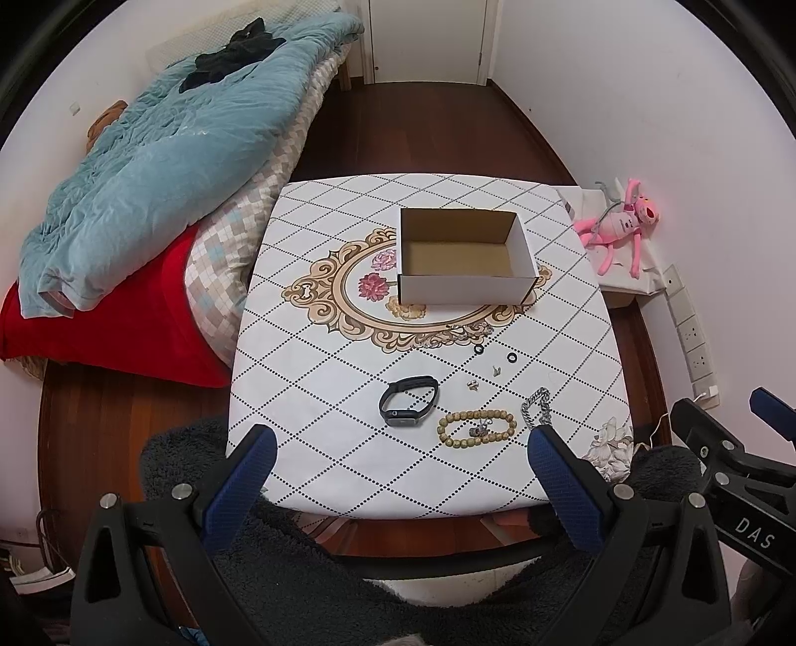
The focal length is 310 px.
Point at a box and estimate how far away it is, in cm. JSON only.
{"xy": [454, 256], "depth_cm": 44.5}
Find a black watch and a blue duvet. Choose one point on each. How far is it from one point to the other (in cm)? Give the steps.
Black watch: pixel (396, 418), depth ≈ 33.9 cm
Blue duvet: pixel (175, 153), depth ≈ 35.7 cm
Difference in the image plane ≈ 57.8 cm
Depth difference = 35.7 - 33.9 = 1.8 cm
Distance = √(difference in the image plane² + depth difference²) = √(57.8² + 1.8²) = 57.8 cm
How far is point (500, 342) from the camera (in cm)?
39.1
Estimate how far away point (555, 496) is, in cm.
8.2
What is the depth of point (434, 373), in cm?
37.6
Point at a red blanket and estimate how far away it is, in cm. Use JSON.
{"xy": [142, 328], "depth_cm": 44.1}
